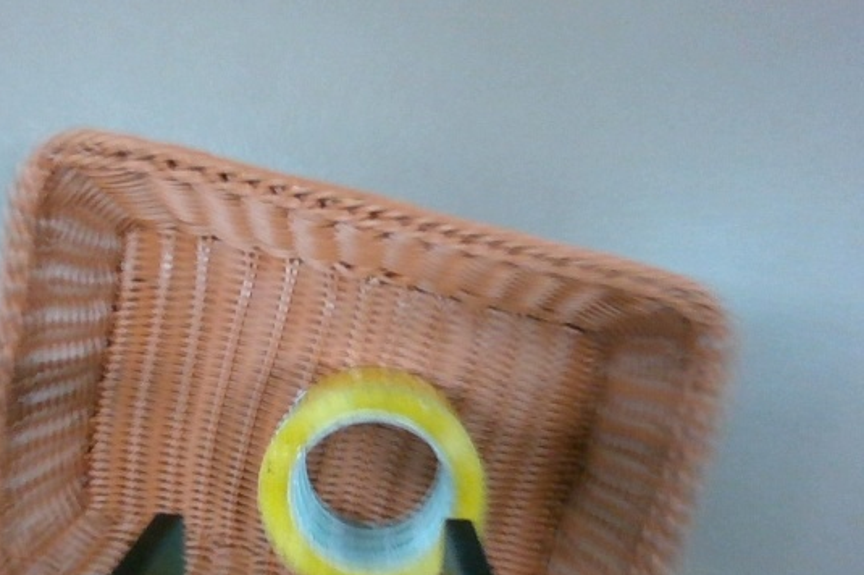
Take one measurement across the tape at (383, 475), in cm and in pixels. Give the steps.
Real span ≈ 11.1 cm
Endpoints: (299, 574), (443, 406)
Apparent span = sqrt((443 - 299)^2 + (574 - 406)^2) = 221 px
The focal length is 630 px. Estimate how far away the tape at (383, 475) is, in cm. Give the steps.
Distance = focal length * real span / apparent span = 630 * 11.1 / 221 = 31.6 cm
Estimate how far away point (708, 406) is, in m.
0.29
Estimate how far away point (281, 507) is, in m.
0.30
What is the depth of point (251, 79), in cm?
34.0
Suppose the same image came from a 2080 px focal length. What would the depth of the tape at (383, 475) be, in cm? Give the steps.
Distance = focal length * real span / apparent span = 2080 * 11.1 / 221 = 104.5 cm
